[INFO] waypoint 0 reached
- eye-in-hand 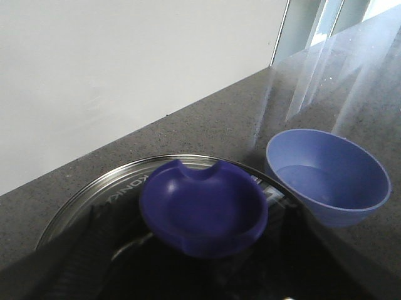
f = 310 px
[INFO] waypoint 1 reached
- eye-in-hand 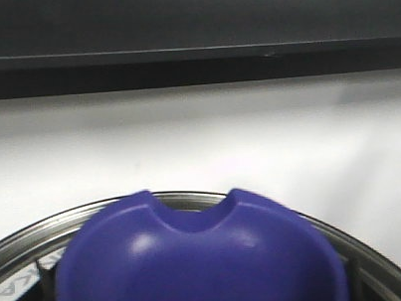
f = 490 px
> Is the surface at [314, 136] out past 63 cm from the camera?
No.
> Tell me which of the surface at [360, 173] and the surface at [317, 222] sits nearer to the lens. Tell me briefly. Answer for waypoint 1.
Should be the surface at [317, 222].
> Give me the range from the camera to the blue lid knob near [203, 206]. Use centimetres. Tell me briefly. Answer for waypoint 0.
15.6 cm or so.
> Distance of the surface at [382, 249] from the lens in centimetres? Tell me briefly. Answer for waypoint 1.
Looks like 46.4 cm.
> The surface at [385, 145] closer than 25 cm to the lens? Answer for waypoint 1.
No.
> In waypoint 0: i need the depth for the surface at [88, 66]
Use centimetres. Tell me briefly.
Close to 37.0 cm.
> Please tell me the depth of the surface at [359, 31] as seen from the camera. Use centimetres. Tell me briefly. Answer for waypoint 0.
109.9 cm or so.
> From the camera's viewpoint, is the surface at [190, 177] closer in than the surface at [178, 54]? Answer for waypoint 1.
No.
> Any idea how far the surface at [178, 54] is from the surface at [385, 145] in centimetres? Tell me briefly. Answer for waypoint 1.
23.9 cm or so.
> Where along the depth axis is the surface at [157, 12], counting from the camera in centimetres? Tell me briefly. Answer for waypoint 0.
Close to 41.4 cm.
